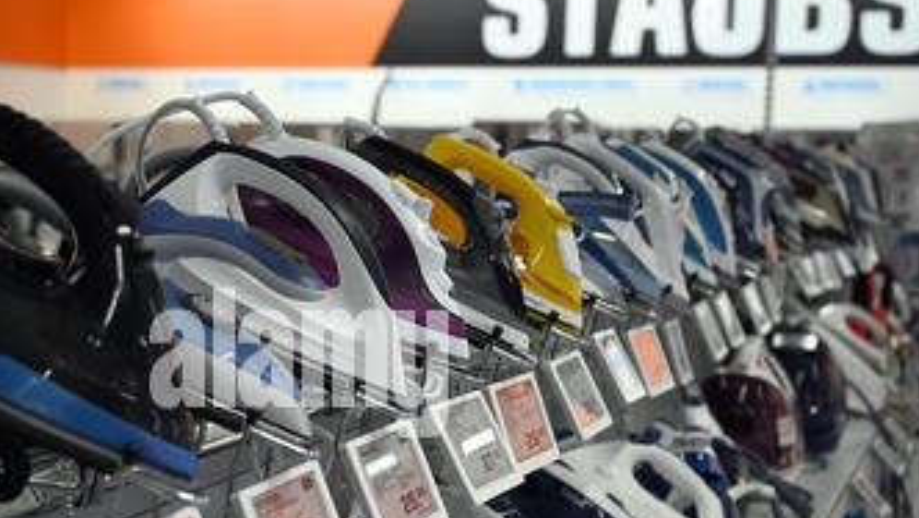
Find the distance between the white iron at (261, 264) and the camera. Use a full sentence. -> The distance between the camera and the white iron at (261, 264) comes out to 168 cm.
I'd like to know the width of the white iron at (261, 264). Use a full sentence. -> For the white iron at (261, 264), the width is 13 cm.
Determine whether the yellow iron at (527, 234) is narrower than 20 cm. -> Yes.
